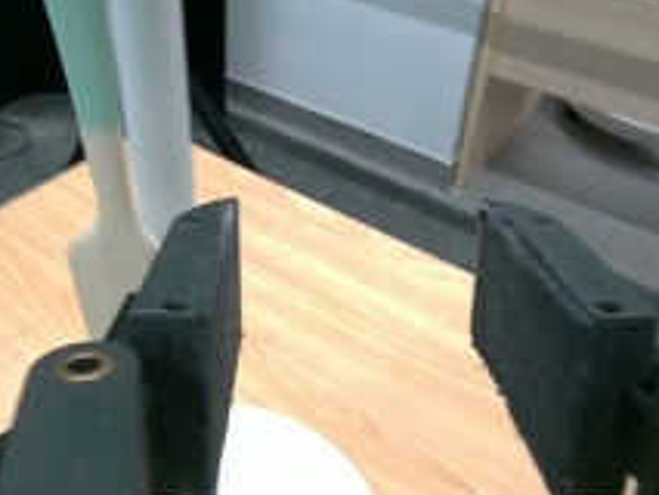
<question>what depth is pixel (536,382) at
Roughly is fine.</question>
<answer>Approximately 9cm.</answer>
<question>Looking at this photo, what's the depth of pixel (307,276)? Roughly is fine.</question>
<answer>Approximately 58cm.</answer>
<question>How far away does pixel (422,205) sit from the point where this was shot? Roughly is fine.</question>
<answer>Approximately 166cm.</answer>
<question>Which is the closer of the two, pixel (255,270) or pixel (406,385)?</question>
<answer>Pixel (406,385).</answer>
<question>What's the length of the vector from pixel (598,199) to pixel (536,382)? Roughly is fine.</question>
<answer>Approximately 176cm.</answer>
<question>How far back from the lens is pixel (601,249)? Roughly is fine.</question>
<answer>Approximately 157cm.</answer>
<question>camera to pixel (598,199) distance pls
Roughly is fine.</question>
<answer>Approximately 171cm.</answer>
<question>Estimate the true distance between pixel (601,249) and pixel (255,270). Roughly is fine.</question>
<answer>Approximately 120cm.</answer>
